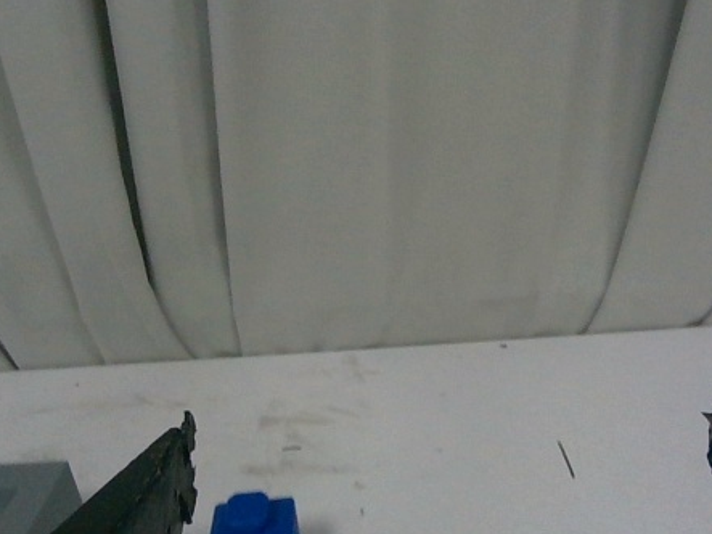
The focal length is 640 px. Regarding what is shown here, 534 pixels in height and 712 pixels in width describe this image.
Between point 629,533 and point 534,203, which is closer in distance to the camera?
point 629,533

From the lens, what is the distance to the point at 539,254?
1.832 feet

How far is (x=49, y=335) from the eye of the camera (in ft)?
1.930

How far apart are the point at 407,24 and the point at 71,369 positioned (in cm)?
43.3

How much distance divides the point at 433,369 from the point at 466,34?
0.945ft

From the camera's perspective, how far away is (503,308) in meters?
0.591

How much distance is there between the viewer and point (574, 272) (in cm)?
57.1

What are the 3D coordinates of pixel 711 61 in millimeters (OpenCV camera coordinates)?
(265, -153, 470)

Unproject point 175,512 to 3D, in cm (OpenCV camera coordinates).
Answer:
(-2.6, 3.6, 9.3)

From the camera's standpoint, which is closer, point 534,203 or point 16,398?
point 534,203

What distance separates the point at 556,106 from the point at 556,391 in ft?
0.781

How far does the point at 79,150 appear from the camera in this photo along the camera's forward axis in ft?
1.573

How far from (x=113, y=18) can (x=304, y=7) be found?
5.13 inches

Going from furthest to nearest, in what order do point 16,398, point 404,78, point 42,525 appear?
point 16,398 > point 404,78 > point 42,525

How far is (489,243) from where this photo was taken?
550mm

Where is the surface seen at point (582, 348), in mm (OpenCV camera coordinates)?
(217, 78, 604)

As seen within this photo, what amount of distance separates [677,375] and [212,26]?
48.0cm

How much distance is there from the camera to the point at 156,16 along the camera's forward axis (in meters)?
0.443

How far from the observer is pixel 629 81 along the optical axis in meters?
0.490

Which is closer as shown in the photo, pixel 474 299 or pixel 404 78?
pixel 404 78

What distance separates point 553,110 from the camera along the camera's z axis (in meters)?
0.490

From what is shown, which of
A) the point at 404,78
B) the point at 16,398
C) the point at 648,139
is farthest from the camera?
the point at 16,398

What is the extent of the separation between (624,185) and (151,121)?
0.381 meters
